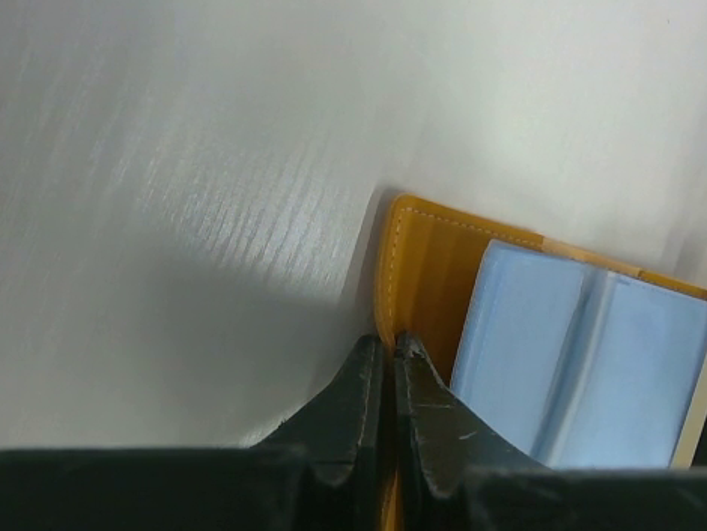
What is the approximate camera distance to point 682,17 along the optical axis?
0.184 meters

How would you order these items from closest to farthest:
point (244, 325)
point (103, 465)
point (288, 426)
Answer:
point (103, 465)
point (288, 426)
point (244, 325)

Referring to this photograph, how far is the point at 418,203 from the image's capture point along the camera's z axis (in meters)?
0.143

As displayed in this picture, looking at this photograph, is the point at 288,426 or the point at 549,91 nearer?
the point at 288,426

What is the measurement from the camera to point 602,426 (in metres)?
0.186

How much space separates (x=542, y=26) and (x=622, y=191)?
2.55 inches

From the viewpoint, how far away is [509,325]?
6.17 inches

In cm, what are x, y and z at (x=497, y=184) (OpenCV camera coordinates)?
(4.0, -2.3, 15.9)

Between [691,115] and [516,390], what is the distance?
0.395 ft

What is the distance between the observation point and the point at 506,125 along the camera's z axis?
0.512ft

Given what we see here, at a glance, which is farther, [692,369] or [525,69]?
[692,369]

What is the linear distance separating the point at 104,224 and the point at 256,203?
1.19 inches

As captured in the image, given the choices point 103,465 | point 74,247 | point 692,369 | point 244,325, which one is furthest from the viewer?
point 692,369

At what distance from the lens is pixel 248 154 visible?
4.83 inches

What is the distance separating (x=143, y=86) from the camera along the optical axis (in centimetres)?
11.0

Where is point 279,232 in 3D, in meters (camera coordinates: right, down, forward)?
(-0.017, -0.007, 0.130)

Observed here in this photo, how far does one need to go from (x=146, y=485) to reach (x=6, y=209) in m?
0.089

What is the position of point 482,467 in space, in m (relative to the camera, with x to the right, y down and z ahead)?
(0.007, 0.011, 0.031)

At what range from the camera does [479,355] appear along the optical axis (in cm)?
15.3

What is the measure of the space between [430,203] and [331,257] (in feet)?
0.094

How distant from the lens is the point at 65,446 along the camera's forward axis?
11.5 centimetres

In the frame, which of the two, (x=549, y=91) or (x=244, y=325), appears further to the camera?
(x=549, y=91)
